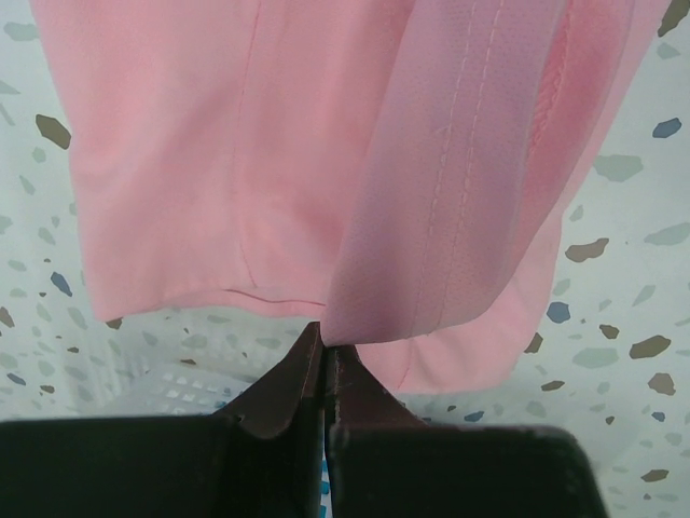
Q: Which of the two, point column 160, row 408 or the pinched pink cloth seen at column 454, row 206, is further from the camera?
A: point column 160, row 408
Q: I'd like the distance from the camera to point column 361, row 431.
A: 1.3 inches
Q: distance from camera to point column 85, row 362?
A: 12.6 inches
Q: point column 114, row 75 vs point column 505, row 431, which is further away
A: point column 114, row 75
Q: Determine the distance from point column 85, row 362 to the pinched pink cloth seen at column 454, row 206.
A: 12.6 inches
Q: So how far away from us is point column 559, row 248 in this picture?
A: 8.1 inches
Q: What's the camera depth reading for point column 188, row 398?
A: 10.4 inches
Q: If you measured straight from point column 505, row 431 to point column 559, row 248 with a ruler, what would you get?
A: 7.7 inches
